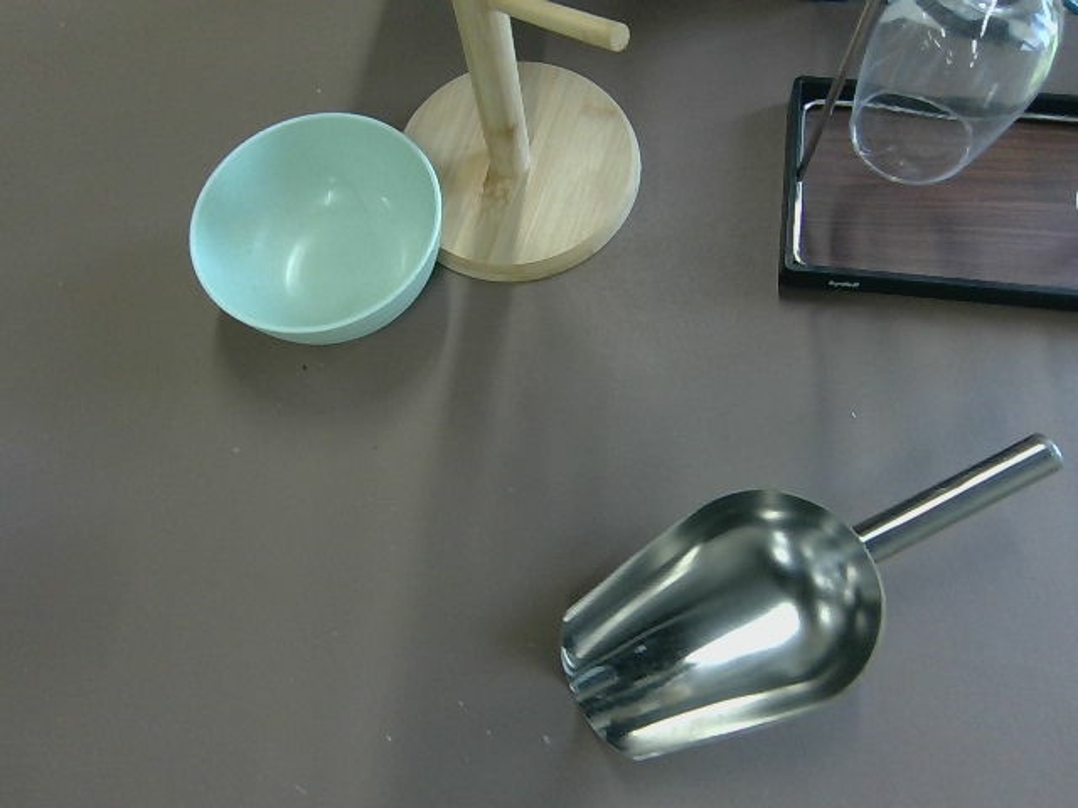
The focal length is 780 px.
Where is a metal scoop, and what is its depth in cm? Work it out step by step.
Location: (743, 618)
Edge pixels: (792, 495), (849, 684)
Apparent span = sqrt((849 - 792)^2 + (684 - 495)^2) = 197 px
Real span ≈ 8.3 cm
Distance = focal length * real span / apparent span = 780 * 8.3 / 197 = 32.9 cm
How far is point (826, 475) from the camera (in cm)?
39.9
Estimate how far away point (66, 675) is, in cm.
39.3
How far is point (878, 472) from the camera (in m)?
0.398
